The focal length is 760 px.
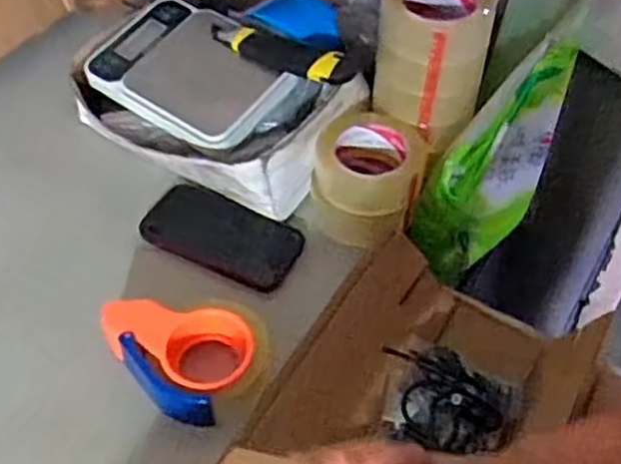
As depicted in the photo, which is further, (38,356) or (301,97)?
(301,97)

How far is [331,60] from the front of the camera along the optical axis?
77.4 cm

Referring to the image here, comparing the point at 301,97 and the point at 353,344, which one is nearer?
the point at 353,344

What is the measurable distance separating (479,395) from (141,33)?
1.760ft

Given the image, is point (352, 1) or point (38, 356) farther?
point (352, 1)

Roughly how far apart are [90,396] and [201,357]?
0.10 meters

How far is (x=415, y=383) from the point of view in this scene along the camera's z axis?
714mm

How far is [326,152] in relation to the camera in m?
0.79

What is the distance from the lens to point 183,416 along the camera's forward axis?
64.6cm

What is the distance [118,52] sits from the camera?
0.84 meters

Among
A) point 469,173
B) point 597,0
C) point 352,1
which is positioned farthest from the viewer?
point 352,1

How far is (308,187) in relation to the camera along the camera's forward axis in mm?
801

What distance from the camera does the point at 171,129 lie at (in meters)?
0.80

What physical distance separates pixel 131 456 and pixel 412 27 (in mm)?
472

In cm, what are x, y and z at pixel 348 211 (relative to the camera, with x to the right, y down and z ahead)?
(4.0, -2.2, 77.6)

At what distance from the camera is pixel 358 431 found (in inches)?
27.19

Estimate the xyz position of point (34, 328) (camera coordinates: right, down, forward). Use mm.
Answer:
(-251, 88, 697)

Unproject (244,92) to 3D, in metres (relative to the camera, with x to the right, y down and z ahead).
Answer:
(-0.072, -0.152, 0.820)

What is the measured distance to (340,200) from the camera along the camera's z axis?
30.64 inches

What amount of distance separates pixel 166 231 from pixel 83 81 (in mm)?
189

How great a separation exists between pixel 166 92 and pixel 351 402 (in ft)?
1.23

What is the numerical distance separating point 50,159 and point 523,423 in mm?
578

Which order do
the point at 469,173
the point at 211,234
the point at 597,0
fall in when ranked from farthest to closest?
the point at 211,234 → the point at 469,173 → the point at 597,0
